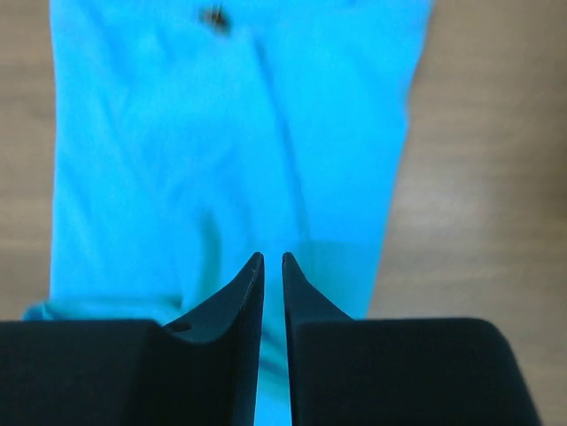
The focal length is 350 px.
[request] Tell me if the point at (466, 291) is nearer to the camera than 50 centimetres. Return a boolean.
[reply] true
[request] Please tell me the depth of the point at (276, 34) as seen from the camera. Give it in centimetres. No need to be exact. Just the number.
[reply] 19
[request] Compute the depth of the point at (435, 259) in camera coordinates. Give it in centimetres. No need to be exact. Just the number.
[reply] 19
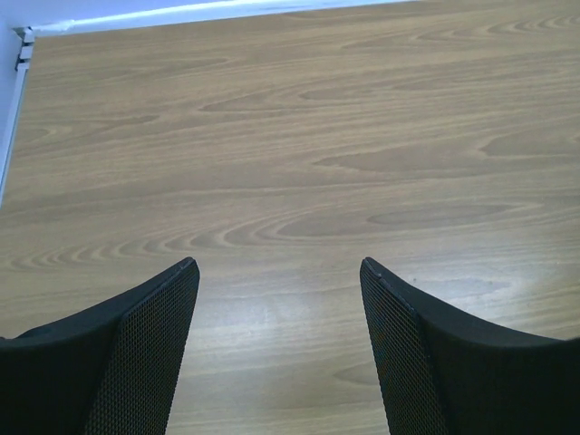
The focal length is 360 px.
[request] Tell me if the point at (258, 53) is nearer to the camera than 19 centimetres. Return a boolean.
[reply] false
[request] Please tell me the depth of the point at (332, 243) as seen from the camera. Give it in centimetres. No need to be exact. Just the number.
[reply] 37
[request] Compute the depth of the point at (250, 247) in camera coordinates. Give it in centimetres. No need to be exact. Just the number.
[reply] 37
